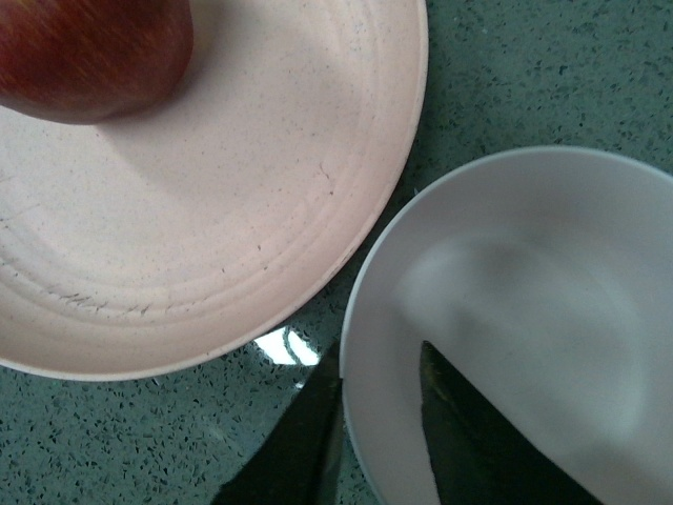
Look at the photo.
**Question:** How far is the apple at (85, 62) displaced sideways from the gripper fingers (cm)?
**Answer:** 7.7 centimeters to the left, roughly.

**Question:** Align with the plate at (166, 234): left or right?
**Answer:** Left, I think.

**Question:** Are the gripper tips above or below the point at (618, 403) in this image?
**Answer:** The gripper tips appear above the point at (618, 403) in the image.

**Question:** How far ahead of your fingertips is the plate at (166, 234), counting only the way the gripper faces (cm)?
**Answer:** The plate at (166, 234) is 6.9 centimeters ahead.

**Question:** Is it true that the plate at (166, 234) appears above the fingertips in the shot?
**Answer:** Yes.

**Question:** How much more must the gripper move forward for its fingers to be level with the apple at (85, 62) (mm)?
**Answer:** Around 49 millimeters forward.

